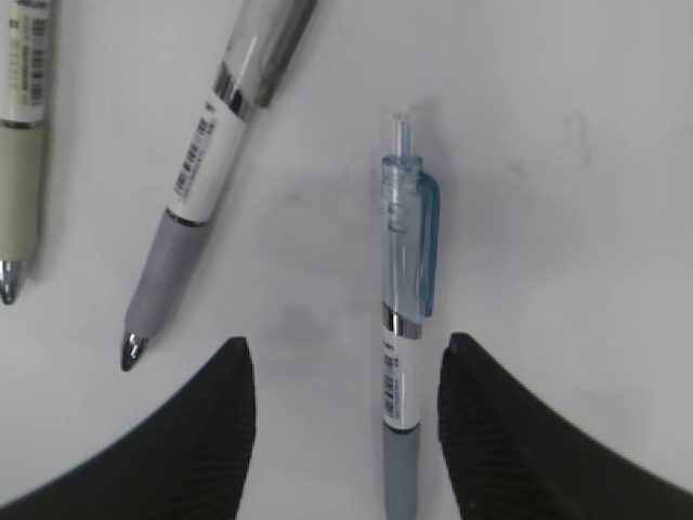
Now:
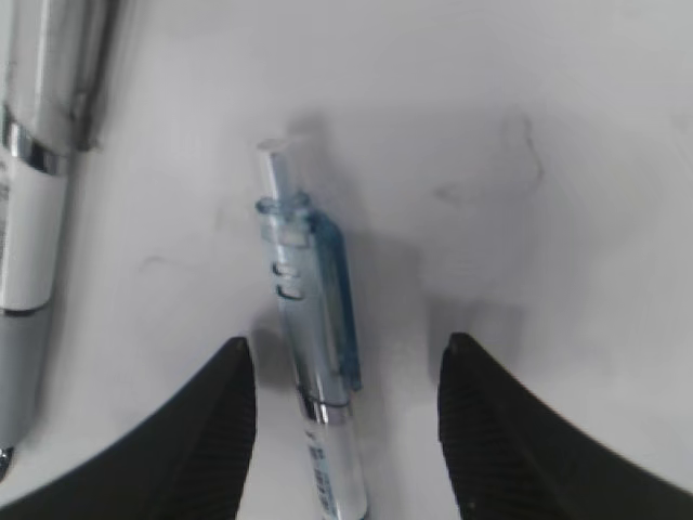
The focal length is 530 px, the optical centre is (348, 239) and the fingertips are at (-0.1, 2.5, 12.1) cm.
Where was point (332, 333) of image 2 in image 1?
[419, 265]
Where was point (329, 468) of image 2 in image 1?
[401, 375]
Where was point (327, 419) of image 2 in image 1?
[404, 333]
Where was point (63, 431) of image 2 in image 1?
[186, 335]
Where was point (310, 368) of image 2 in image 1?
[398, 289]
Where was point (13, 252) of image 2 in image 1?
[201, 175]
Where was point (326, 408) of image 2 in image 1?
[405, 324]
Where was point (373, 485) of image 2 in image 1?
[425, 402]
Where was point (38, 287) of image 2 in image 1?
[205, 206]
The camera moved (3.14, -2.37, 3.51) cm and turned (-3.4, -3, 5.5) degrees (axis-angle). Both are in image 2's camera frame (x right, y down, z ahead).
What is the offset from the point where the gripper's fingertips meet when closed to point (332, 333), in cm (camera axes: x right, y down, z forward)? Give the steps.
In image 1: (419, 265)
Lens distortion: small
Corrected for the turn = (419, 265) rotated by (3.4, 3, -5.5) degrees = (448, 225)
Disparity in x = 448 - 332 = 116 px
Pixels from centre = 448 - 348 = 100 px
Depth = (focal length · move right - pixels from centre · move ahead) / disparity = (530 · 3.14 - 100 · 3.51) / 116 = (1664.2 - 351) / 116 = 1313.2 / 116 = 11.3 cm
Right of the camera = (x - centre x) · depth / focal length = (332 - 348) · 11.3 / 530 = -0.3 cm
Down from the camera = (y - centre y) · depth / focal length = (333 - 239) · 11.3 / 530 = 2.0 cm
Offset = (right, down, depth) - fingertips = (-0.3, 2.0, 11.3) - (-0.1, 2.5, 12.1) = (-0.2, -0.5, -0.8) cm
Between the fingers? yes
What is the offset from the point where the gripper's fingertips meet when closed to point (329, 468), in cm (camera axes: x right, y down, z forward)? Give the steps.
In image 1: (401, 375)
Lens distortion: small
Corrected for the turn = (401, 375) rotated by (3.4, 3, -5.5) degrees = (440, 336)
Disparity in y = 336 - 468 = -132 px
Pixels from centre = 336 - 239 = 97 px
Depth = (focal length · move down - pixels from centre · move ahead) / disparity = (530 · (-2.37) - 97 · 3.51) / (-132) = (-1256.1 - 340.47) / (-132) = -1596.57 / (-132) = 12.1 cm
Right of the camera = (x - centre x) · depth / focal length = (329 - 348) · 12.1 / 530 = -0.4 cm
Down from the camera = (y - centre y) · depth / focal length = (468 - 239) · 12.1 / 530 = 5.2 cm
Offset = (right, down, depth) - fingertips = (-0.4, 5.2, 12.1) - (-0.1, 2.5, 12.1) = (-0.3, 2.7, 0.0) cm
Between the fingers? no
